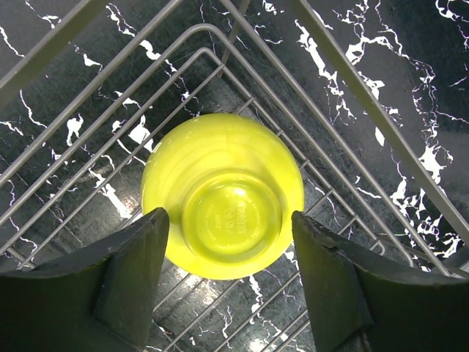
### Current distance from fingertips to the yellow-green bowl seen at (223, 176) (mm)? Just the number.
24

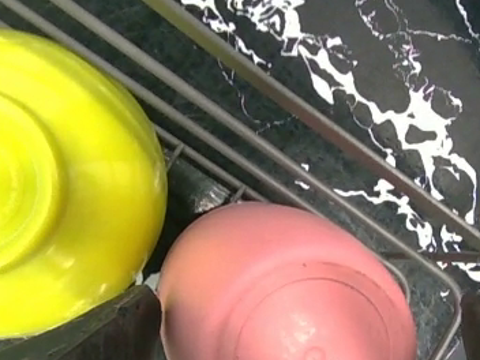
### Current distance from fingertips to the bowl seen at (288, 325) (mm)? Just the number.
35

